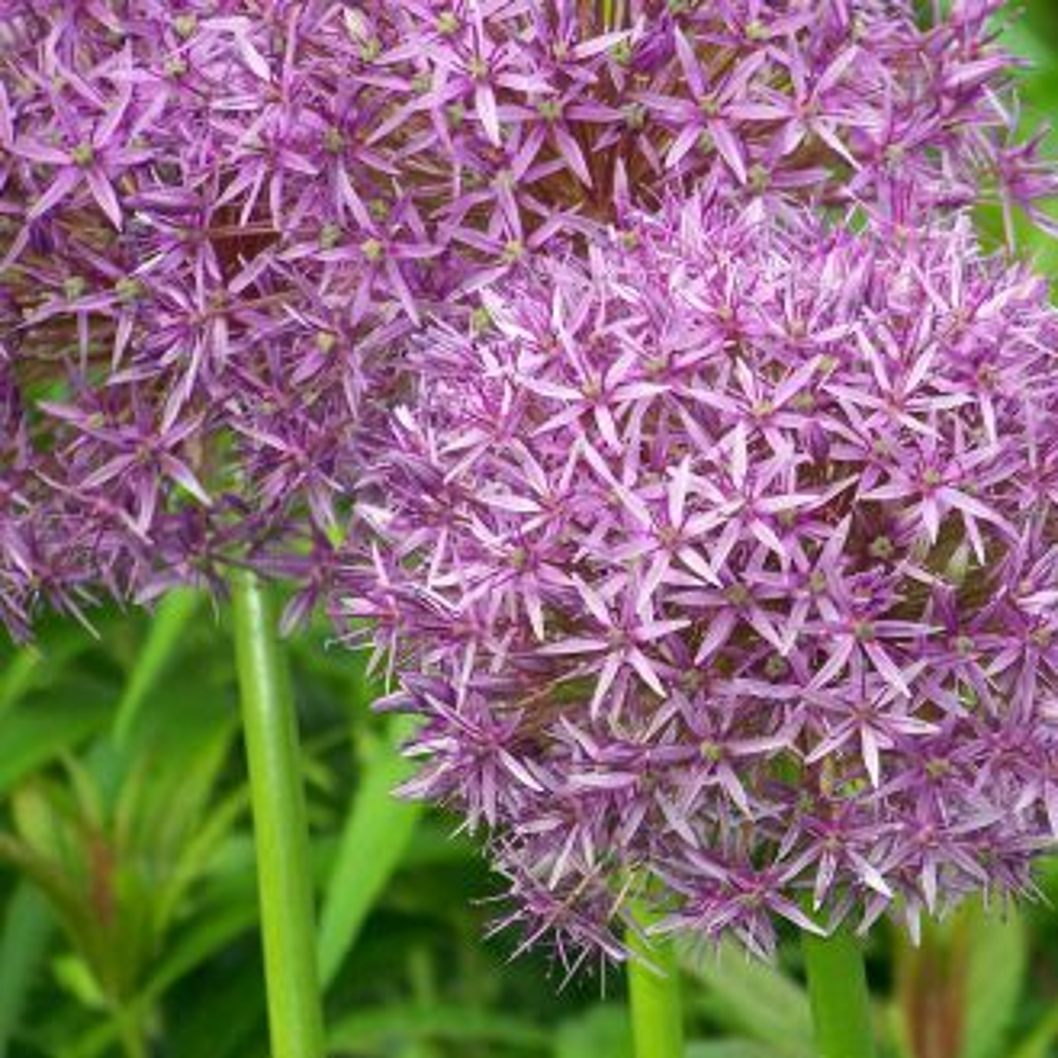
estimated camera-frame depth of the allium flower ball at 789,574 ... 0.54 m.
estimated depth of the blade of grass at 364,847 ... 0.72 m.
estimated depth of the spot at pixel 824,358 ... 0.55 m.
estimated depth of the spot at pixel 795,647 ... 0.54 m.
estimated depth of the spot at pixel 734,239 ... 0.56 m.
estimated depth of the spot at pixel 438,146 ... 0.58 m.
